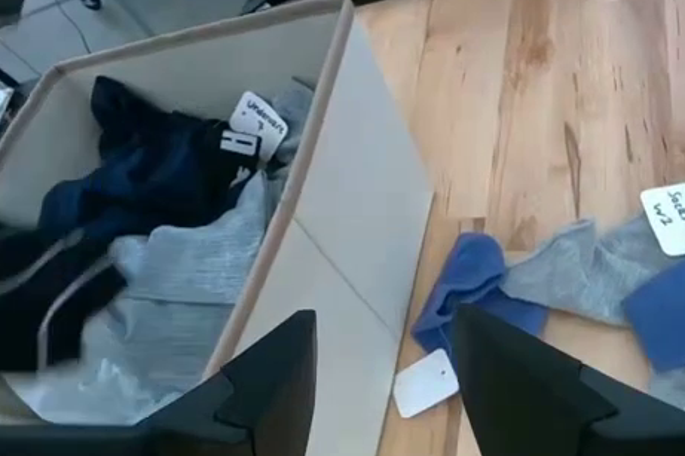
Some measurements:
Sweeping across the picture rightward, which of the white card @ x=254, y=119 or the white tag @ x=676, y=216 gets touched first? Answer: The white card
A guess about which side of the white card @ x=254, y=119 the white tag @ x=676, y=216 is on turned out incorrect. Which side was guessed, left or right? Answer: Left
